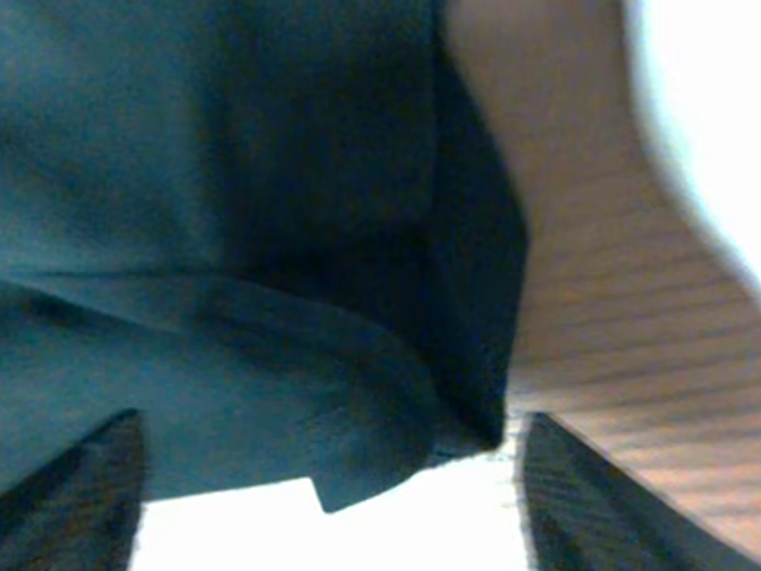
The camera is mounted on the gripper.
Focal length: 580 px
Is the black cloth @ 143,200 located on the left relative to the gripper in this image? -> yes
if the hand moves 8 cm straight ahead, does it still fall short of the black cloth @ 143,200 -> no
